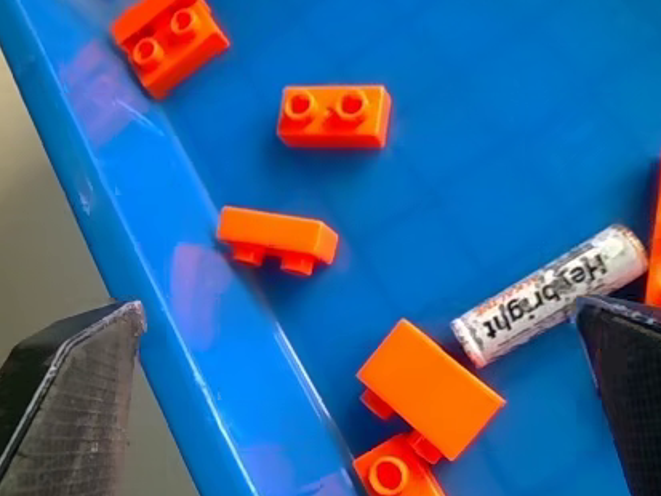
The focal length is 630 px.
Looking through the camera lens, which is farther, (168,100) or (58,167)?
(168,100)

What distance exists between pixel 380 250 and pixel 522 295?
4.3 cm

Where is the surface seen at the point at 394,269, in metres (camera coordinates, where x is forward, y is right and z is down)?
(0.178, 0.018, 0.006)

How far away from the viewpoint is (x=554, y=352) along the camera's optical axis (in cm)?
15.8

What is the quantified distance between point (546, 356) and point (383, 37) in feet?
0.349

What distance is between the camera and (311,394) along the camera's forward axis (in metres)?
0.170

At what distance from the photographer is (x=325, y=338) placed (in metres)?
0.177

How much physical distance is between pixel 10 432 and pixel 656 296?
137 millimetres

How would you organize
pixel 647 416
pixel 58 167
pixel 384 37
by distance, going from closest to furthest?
pixel 647 416
pixel 58 167
pixel 384 37

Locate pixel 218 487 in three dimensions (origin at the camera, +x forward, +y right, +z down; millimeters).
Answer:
(116, -21, 45)

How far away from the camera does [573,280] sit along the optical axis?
0.498 feet

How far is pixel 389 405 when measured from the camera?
160 millimetres

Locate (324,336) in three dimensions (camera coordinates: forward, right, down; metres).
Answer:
(0.177, -0.002, 0.025)

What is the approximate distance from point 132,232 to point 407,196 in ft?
0.259

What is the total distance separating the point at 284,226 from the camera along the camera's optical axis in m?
0.174

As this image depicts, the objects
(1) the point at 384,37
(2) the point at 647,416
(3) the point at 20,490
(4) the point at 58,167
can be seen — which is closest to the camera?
(3) the point at 20,490

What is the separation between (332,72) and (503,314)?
0.093 meters

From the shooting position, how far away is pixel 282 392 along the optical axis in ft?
0.509

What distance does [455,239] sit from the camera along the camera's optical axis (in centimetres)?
17.5

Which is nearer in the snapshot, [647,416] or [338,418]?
[647,416]

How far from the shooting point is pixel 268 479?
12.3 cm

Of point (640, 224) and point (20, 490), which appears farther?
point (640, 224)

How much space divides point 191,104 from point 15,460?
0.166m
